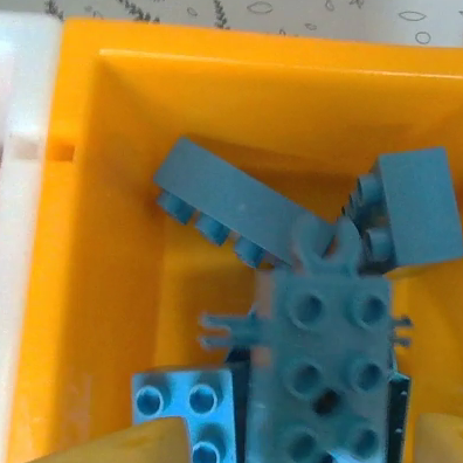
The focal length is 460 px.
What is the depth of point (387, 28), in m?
0.200
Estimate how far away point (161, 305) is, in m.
0.175
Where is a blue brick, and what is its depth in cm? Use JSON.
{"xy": [401, 207], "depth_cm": 12.3}
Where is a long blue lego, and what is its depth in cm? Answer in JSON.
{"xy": [198, 181], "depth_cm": 15.2}
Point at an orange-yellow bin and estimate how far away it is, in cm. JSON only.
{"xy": [302, 111], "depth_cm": 13.1}
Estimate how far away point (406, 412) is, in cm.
15.9
